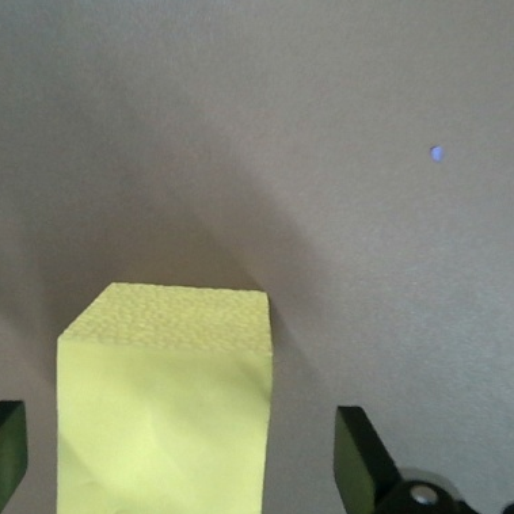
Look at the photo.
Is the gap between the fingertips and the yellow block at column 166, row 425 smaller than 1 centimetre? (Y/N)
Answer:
N
